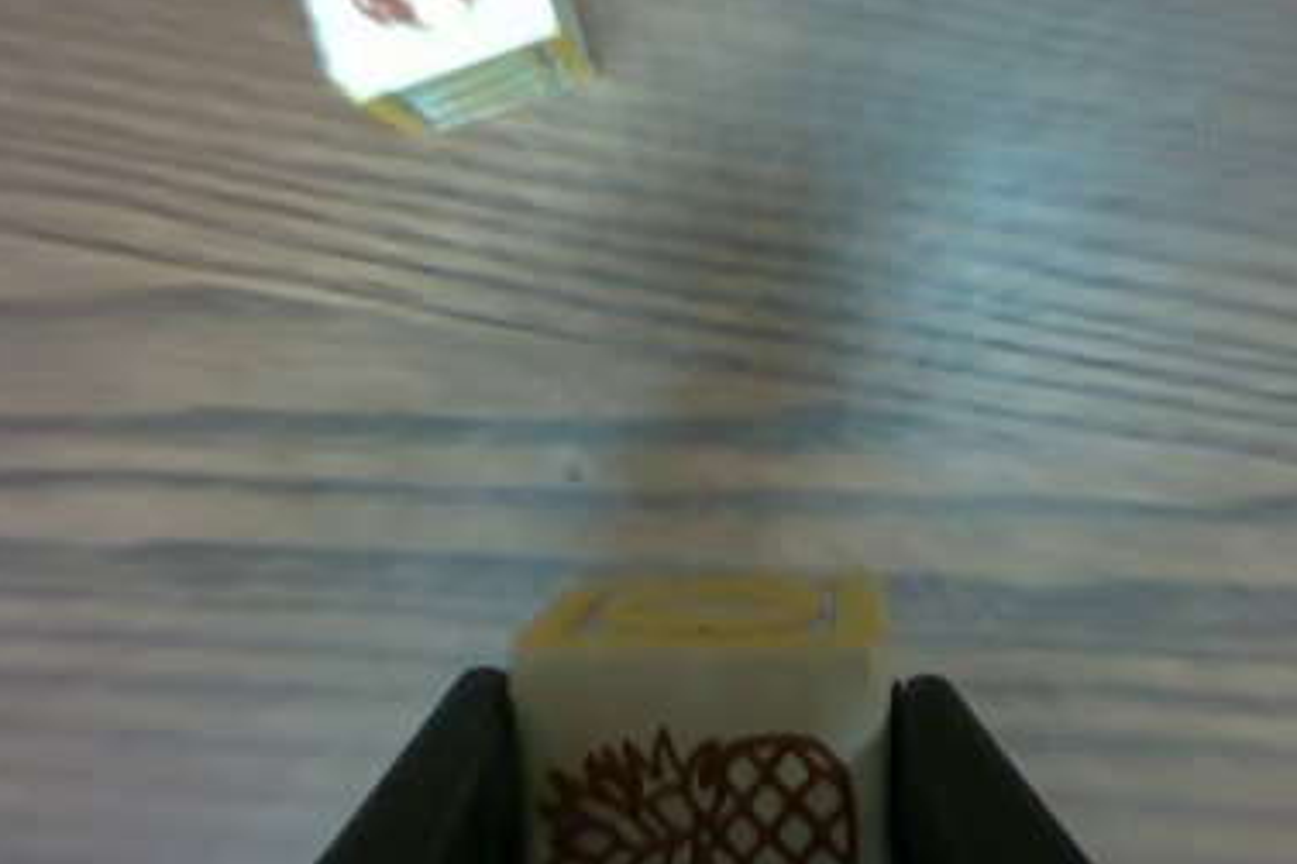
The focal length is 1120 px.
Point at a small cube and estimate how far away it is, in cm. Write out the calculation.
Location: (696, 686)
Edges: (524, 762), (885, 762)
Size in the image = 885 − 524 = 361 px
Real size ≈ 2.7 cm
Depth = focal length × real size ÷ size in the image = 1120 × 2.7 ÷ 361 = 8.4 cm
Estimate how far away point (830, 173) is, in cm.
17.0
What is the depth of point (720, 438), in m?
0.171
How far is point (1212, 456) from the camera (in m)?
0.168
